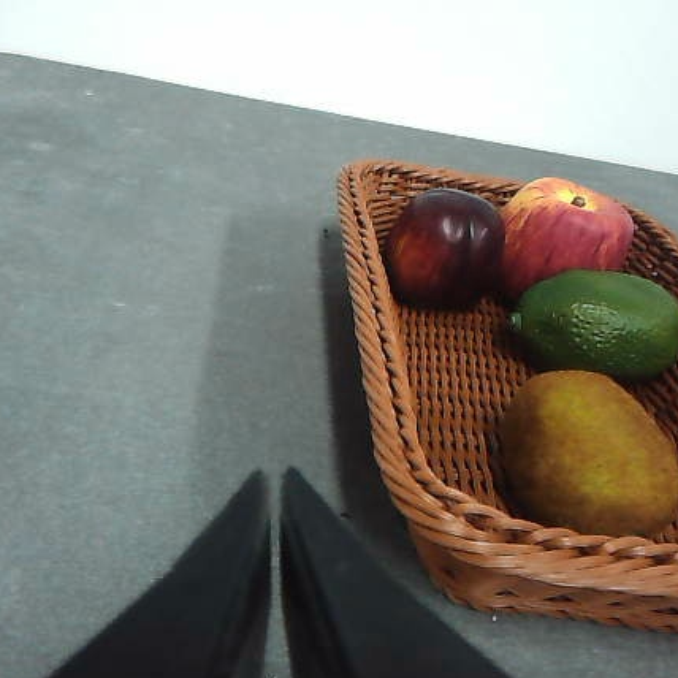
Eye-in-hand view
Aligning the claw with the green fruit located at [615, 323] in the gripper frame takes 6 inches to the right and 2 inches down.
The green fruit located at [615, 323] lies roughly 10 inches from the fingertips.
